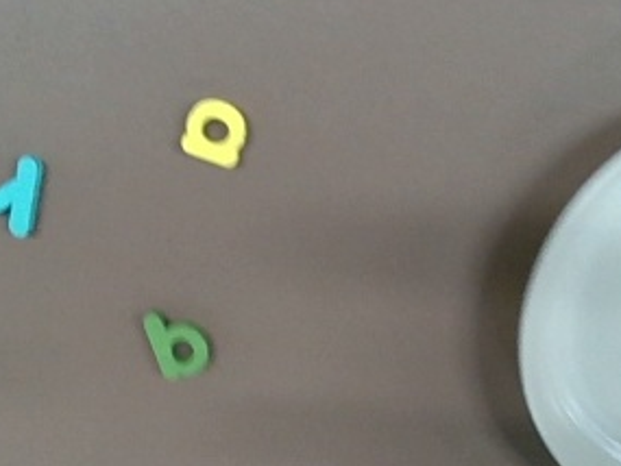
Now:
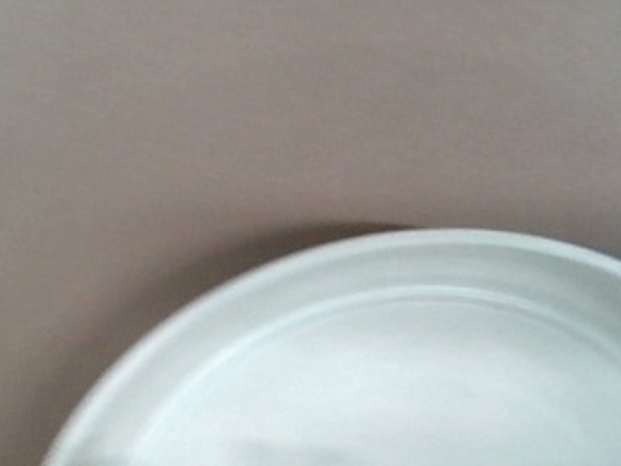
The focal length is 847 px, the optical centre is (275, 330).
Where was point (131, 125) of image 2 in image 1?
[599, 28]
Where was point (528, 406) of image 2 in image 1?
out of view
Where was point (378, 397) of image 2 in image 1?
out of view
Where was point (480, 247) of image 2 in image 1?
out of view
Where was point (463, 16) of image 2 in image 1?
out of view
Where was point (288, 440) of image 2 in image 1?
out of view
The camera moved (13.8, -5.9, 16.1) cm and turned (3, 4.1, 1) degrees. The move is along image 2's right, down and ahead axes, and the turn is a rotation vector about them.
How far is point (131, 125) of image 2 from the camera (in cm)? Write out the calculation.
Match in image 1: (599, 28)
Lens distortion: small
Corrected for the turn = (599, 28) rotated by (-3, -4.1, -1) degrees = (522, 79)
Disparity in x = 522 - 131 = 391 px
Pixels from centre = 522 - 275 = 247 px
Depth = (focal length · move right - pixels from centre · move ahead) / disparity = (847 · 13.8 - 247 · 16.1) / 391 = (11688.6 - 3976.7) / 391 = 7711.9 / 391 = 19.7 cm
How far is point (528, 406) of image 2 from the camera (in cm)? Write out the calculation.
Match in image 1: out of view, so can't triangulate
Depth by eye ≈ 20.9 cm
